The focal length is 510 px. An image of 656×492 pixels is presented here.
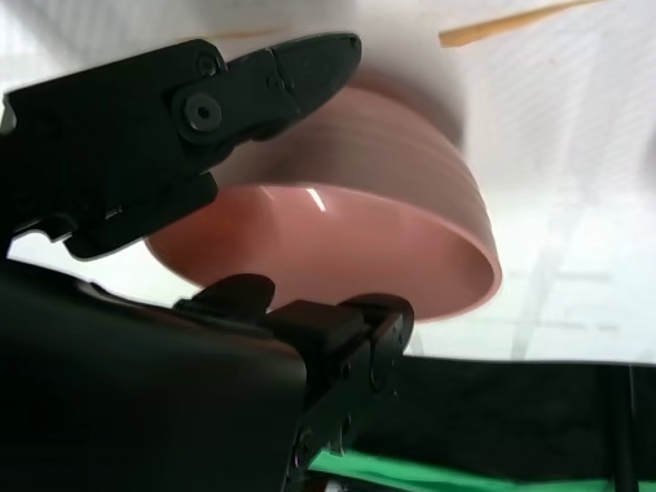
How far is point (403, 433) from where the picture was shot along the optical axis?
2.377ft

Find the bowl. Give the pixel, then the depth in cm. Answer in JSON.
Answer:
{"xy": [342, 224], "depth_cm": 24.0}

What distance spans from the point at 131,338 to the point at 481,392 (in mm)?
722

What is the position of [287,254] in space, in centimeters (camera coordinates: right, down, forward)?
(-1.9, 0.4, 24.5)

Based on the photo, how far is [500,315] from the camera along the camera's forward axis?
1.255 feet

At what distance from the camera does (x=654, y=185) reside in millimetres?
208

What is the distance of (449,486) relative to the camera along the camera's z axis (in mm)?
706

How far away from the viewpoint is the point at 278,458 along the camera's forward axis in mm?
85

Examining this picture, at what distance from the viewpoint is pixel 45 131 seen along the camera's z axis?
0.071 meters

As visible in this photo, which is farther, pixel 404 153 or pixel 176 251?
pixel 176 251

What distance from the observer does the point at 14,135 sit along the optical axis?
6.8cm

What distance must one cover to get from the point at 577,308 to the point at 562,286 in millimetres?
42

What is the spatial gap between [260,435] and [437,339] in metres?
0.405

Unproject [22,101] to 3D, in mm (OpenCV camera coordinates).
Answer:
(-42, -20, 69)

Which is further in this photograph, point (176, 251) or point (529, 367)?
point (529, 367)

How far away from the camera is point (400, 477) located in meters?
0.723

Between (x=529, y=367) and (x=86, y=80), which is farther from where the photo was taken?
(x=529, y=367)
